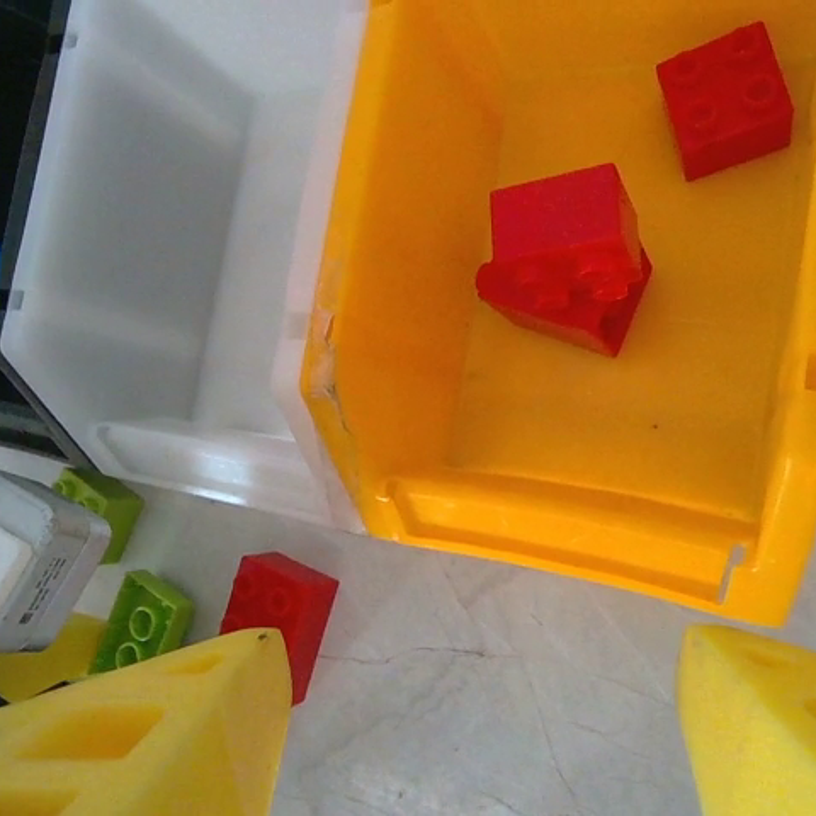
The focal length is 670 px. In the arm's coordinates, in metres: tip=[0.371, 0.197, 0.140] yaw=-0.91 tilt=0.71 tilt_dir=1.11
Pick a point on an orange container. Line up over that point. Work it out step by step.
Orange container: pixel (391, 305)
Going straight down, the gripper lands at: (604, 595)
Error right in the image ≈ -0.051 m
Error up in the image ≈ 0.080 m
Image right, in the arm's axes = (cos(yaw), sin(yaw)) = (cos(-0.91), sin(-0.91)) = (0.614, -0.790)
Image up, in the arm's axes = (-sin(yaw), cos(yaw)) = (0.790, 0.614)
Move = error right × image right + error up × image up = -0.051 × (0.614, -0.790) + 0.080 × (0.790, 0.614) = (0.032, 0.089) m
Target = tip + move = (0.371, 0.197) + (0.032, 0.089) = (0.403, 0.286) m
Length of the move = √(0.032² + 0.089²) = 0.095 m
Lined up to begin with (within 0.02 m)? 0.095 ≥ 0.02, so no
